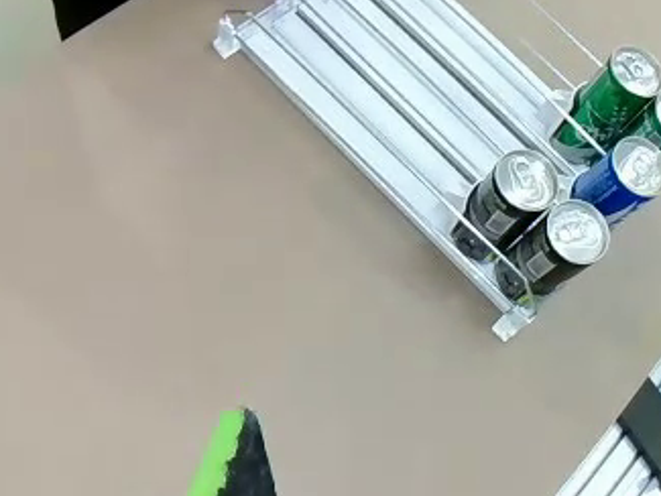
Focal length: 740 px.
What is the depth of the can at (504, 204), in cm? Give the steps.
Real size ≈ 4.9 cm
Edges: (479, 180), (526, 226)
Size in the image = √((526 - 479)² + (226 - 180)²) = 66 px
Depth = focal length · real size / size in the image = 740 · 4.9 / 66 = 54.9 cm
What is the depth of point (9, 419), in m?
0.489
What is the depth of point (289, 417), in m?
0.551
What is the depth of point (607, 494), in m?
0.736
